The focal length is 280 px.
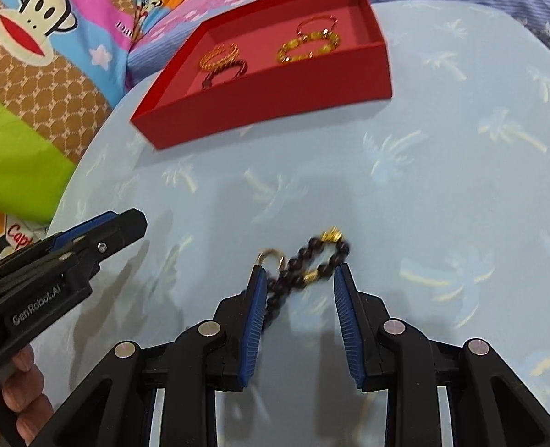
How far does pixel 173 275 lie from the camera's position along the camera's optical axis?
0.631ft

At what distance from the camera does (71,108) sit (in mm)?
368

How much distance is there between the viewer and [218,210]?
20.4 cm

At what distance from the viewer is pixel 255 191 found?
198mm

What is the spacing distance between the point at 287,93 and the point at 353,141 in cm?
6.5

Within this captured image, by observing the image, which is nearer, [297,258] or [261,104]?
[297,258]

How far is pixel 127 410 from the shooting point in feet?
0.17

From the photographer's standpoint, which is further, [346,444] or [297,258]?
[297,258]

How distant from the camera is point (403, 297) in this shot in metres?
0.13

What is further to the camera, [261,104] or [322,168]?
[261,104]

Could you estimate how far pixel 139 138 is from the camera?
12.55 inches

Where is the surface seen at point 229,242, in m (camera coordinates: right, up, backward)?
(-0.030, -0.013, -0.186)

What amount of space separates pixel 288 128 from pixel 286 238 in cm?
9.6

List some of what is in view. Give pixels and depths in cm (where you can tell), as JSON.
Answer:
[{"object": "dark bead bracelet", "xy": [307, 268]}, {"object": "counter", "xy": [458, 171], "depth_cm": 14.5}]

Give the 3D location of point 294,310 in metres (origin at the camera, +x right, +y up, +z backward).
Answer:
(0.010, -0.047, -0.149)

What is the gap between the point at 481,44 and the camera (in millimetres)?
185

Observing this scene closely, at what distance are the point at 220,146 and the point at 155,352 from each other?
19.8cm

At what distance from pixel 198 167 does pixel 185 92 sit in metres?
0.15
